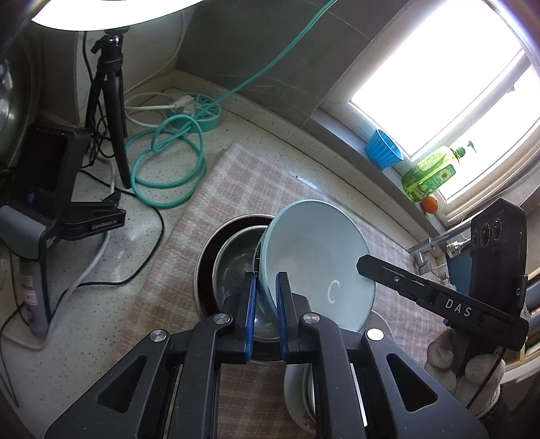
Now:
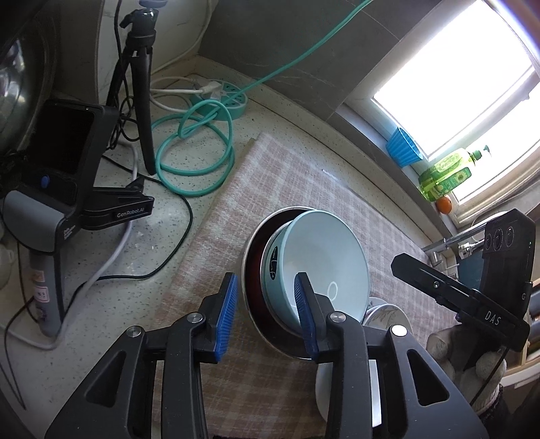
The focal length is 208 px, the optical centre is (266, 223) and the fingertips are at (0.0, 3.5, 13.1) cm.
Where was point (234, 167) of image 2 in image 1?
[204, 178]
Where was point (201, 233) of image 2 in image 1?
[169, 242]
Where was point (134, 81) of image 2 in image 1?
[106, 102]
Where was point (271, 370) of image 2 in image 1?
[239, 373]
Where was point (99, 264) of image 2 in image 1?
[80, 272]
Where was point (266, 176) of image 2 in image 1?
[235, 185]
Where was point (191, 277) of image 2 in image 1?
[160, 283]
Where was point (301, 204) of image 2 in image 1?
[269, 211]
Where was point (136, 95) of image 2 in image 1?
[109, 116]
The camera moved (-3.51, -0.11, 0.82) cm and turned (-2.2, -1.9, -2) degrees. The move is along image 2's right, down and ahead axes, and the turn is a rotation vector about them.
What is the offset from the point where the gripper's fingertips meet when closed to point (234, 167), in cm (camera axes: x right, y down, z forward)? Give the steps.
In image 1: (204, 178)
Lens distortion: too large to triangulate
Depth ≈ 27.2 cm
Right of the camera ≈ -4.2 cm
Down from the camera ≈ -7.6 cm
From the fingertips = (right, down, depth) - fingertips = (-4.2, -7.6, 27.2) - (0.0, 3.5, 13.1) = (-4.2, -11.1, 14.1) cm
Is that point where the fingertips would close? no
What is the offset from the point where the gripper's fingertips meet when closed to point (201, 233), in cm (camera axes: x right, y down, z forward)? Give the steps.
In image 1: (169, 242)
Lens distortion: too large to triangulate
Depth ≈ 21.3 cm
Right of the camera = (x - centre x) × depth / focal length = (201 - 266) × 21.3 / 208 = -6.7 cm
Down from the camera = (y - centre y) × depth / focal length = (233 - 223) × 21.3 / 208 = 1.0 cm
From the fingertips = (right, down, depth) - fingertips = (-6.7, 1.0, 21.3) - (0.0, 3.5, 13.1) = (-6.7, -2.5, 8.2) cm
Is that point where the fingertips would close? no
